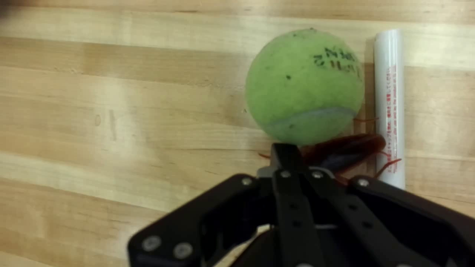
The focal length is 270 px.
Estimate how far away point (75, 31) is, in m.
0.224
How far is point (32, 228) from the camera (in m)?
0.265
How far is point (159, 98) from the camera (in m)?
0.215
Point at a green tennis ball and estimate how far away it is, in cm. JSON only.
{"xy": [304, 85], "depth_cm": 12.5}
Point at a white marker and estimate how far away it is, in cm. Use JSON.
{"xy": [388, 89], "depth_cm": 16.1}
